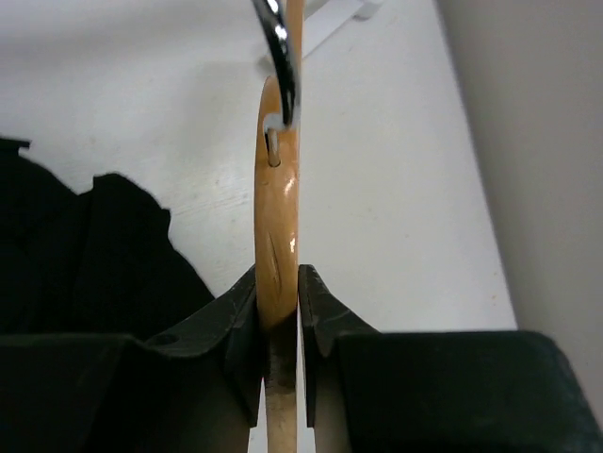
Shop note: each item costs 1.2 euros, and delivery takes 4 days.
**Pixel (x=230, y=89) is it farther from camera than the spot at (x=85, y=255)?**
Yep.

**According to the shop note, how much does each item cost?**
1.2 euros

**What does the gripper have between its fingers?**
A long, glossy, light-brown piece that looks wooden

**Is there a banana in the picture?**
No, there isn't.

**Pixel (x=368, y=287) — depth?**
Approx. 44.4 centimetres.

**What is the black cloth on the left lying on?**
The black cloth is lying on a white surface.

